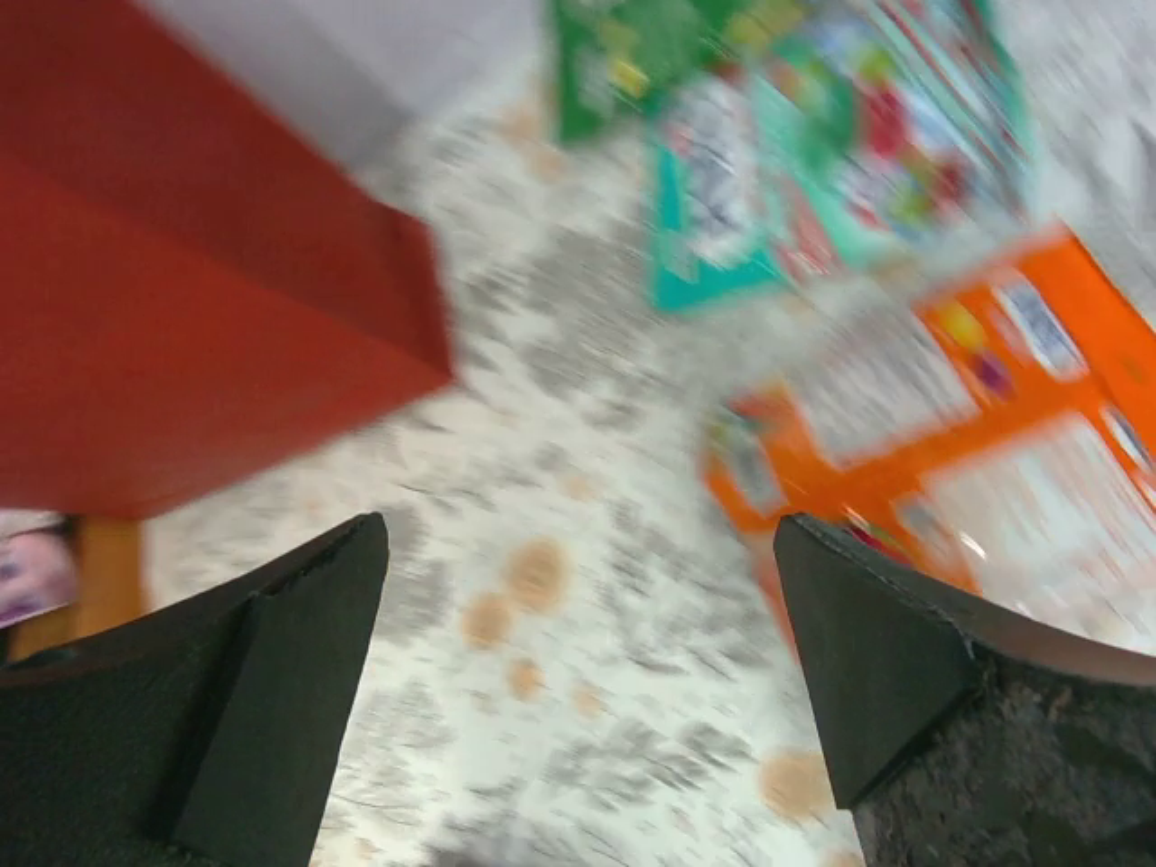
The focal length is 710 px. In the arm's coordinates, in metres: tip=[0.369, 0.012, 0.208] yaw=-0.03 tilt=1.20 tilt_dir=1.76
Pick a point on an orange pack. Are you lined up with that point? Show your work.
Orange pack: at (976, 425)
Going straight down, the gripper lands at: (802, 585)
Error right in the picture: about 0.077 m
Error up in the picture: about 0.056 m
Picture right, in the arm's axes = (cos(yaw), sin(yaw)) = (cos(-0.03), sin(-0.03)) = (1.000, -0.030)
Picture up, in the arm's axes = (-sin(yaw), cos(yaw)) = (0.030, 1.000)
Move = error right * picture right + error up * picture up = 0.077 * (1.000, -0.030) + 0.056 * (0.030, 1.000) = (0.079, 0.054) m
New position = tip + move = (0.369, 0.012) + (0.079, 0.054) = (0.448, 0.066) m
Length of the move = sqrt(0.079^2 + 0.054^2) = 0.096 m
Lined up (within 0.02 m)? 0.096 >= 0.02, so no
